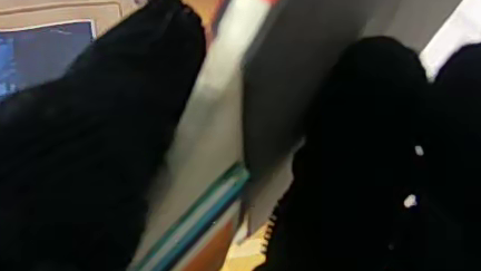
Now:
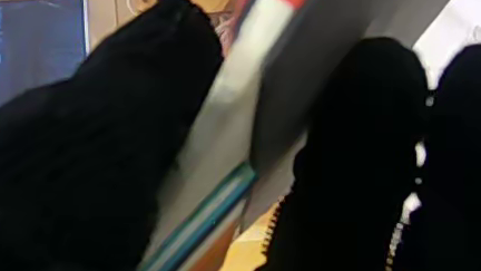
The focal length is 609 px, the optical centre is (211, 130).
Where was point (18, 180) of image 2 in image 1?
on the gripper
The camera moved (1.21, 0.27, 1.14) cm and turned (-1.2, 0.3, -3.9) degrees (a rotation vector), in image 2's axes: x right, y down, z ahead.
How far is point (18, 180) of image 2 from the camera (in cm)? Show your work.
In image 1: it moves with the camera, so can't triangulate
Depth ≈ 6.6 cm
